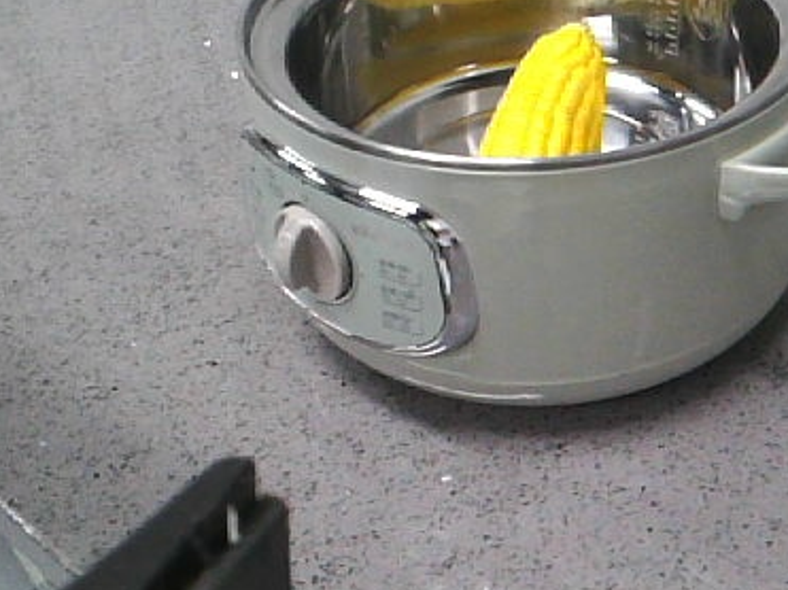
**Question:** So is the pot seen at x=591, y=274 left of the fingers, or right of them? Return JSON.
**Answer:** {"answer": "right"}

**Question:** Report the depth value at the silver knob. I need it in mm. Return JSON.
**Answer:** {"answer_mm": 385}

**Question:** Along the line the hand is pointing, how far ahead of the fingertips does the corn seen at x=549, y=115 lie (mm)? Return JSON.
**Answer:** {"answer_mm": 329}

**Question:** Along the tool's pointing axis, how far past the tip is the pot (mm)? Return JSON.
**Answer:** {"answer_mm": 242}

**Question:** Right or left: which way to slide the gripper toward the silver knob? Return JSON.
**Answer:** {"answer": "left"}

**Question:** The corn seen at x=549, y=115 sideways from the fingers: how far (mm)? Return JSON. Count right as positive.
**Answer:** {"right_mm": 7}

